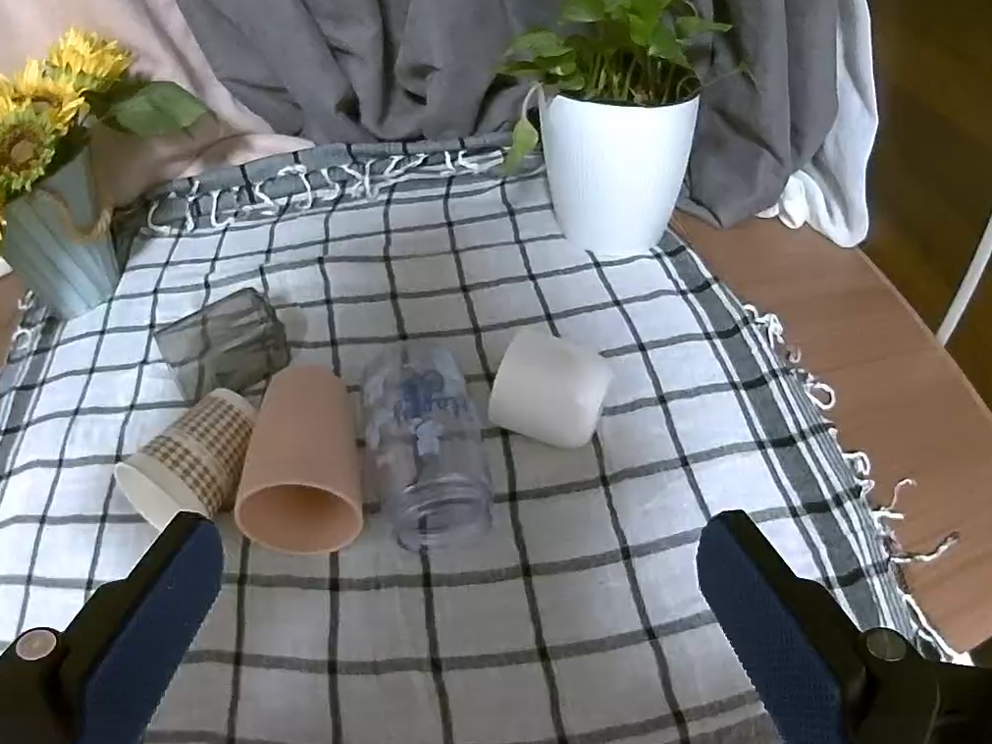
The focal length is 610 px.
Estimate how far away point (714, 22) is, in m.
0.452
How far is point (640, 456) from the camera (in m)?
0.384
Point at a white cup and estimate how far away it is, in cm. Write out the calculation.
Pixel: (549, 386)
Edges: (497, 370), (602, 406)
Size in pixels = √((602 - 497)² + (406 - 370)²) = 111 px
True size ≈ 6.7 cm
Depth = focal length · true size / size in pixels = 610 · 6.7 / 111 = 36.8 cm
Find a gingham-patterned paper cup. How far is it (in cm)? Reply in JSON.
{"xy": [190, 466], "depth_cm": 33.6}
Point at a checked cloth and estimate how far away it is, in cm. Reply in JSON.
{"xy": [549, 669], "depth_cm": 28.9}
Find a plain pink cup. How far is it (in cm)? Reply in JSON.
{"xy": [288, 470], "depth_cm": 31.4}
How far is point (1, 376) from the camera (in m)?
0.492
